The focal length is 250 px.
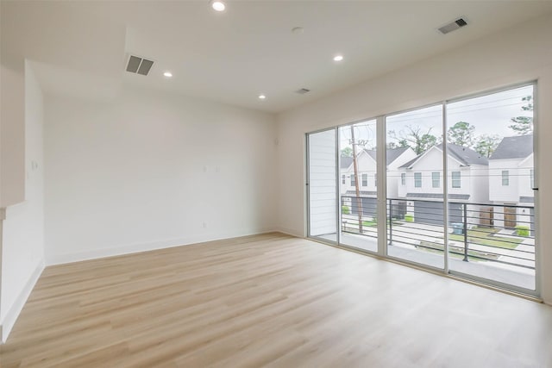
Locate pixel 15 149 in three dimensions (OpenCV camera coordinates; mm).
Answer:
(-2786, -370, 2666)

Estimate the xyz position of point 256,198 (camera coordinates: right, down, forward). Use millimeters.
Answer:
(-470, 355, 6031)

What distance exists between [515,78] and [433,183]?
146 centimetres

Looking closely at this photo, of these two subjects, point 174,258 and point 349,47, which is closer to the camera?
point 349,47

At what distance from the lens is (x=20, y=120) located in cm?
270

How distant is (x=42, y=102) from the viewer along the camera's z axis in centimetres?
372

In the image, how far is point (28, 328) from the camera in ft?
7.09

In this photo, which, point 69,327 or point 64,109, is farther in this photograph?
point 64,109

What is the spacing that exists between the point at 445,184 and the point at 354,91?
2169mm

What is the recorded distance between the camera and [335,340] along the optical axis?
1967 mm

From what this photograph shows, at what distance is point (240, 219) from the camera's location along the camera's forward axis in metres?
5.78

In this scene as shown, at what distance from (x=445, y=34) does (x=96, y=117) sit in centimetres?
521

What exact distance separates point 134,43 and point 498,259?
5.22 metres

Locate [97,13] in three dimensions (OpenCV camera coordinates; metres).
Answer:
(-1.77, -1.69, 2.47)

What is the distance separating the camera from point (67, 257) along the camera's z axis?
3.94 meters

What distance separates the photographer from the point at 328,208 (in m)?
5.37

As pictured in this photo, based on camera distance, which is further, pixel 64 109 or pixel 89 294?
pixel 64 109

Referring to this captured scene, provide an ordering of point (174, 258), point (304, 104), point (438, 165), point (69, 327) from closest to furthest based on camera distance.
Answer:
point (69, 327), point (438, 165), point (174, 258), point (304, 104)

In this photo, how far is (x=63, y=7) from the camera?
232cm

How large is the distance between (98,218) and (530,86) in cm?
621

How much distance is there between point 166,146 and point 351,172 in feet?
11.8

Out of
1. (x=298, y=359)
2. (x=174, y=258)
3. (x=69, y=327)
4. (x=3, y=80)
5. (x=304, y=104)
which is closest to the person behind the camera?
(x=298, y=359)

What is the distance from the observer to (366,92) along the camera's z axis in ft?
14.1
